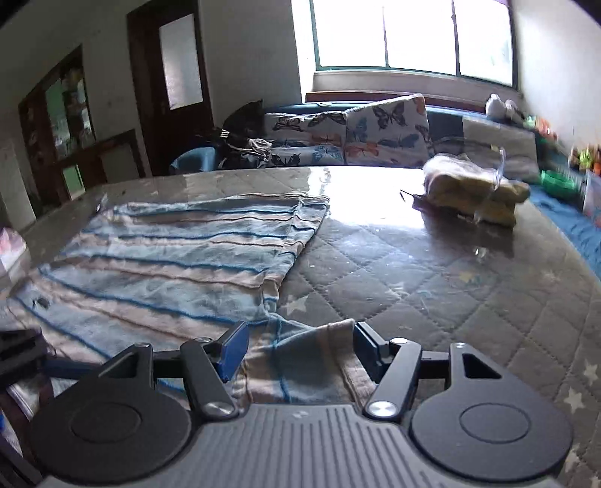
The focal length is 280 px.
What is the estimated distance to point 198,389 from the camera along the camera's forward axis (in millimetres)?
63

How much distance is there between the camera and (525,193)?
0.283 m

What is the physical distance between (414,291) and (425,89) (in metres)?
2.587

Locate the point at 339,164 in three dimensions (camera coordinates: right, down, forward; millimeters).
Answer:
(243, -586, 1642)

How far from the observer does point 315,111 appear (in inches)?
70.08

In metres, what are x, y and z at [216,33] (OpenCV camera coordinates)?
(-0.674, -1.822, 1.611)

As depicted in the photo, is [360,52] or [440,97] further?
[360,52]

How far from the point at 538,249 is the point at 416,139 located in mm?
1594

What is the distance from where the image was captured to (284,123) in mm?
1767

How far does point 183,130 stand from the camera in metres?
2.345

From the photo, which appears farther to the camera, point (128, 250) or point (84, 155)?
point (84, 155)

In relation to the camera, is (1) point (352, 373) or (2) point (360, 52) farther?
(2) point (360, 52)

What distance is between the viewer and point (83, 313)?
22.9 cm

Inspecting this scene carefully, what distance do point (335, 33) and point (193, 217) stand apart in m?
2.726

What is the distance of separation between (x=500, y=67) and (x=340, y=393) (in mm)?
3179

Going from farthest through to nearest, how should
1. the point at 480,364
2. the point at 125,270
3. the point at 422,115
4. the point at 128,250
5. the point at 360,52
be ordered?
the point at 360,52 → the point at 422,115 → the point at 128,250 → the point at 125,270 → the point at 480,364

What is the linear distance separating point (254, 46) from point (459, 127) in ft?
5.327

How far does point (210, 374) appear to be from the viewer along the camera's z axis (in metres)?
0.072

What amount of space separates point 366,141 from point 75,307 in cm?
179.0

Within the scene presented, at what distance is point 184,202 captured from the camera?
1.517ft

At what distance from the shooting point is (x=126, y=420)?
0.046m

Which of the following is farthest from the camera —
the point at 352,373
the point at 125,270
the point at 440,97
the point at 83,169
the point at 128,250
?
the point at 83,169

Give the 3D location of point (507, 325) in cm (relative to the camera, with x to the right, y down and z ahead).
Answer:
(17.2, 5.4, 17.9)
